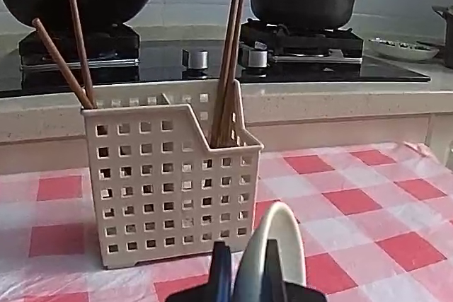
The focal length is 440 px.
> Look at the wok at [107, 1]. Is the white lattice caddy at [170, 195] closer to the camera than that, or farther?
A) closer B) farther
A
> The white lattice caddy at [170, 195] won't move. To reach it, does the wok at [107, 1] go up or down in the image?
A) up B) down
B
> Is the white lattice caddy at [170, 195] less than 31 cm wide?
A) Yes B) No
A
